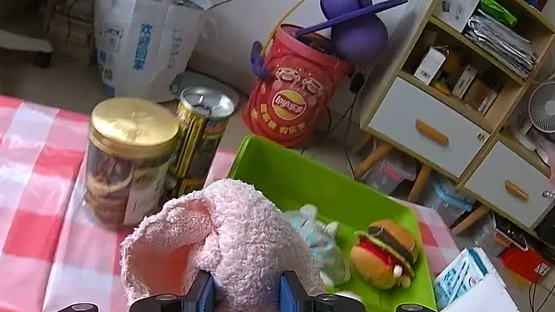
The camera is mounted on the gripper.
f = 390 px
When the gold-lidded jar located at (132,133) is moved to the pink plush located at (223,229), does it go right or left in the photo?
right
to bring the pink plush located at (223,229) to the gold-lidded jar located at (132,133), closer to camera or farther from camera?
farther
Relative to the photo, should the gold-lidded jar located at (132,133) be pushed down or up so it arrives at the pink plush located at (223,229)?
down
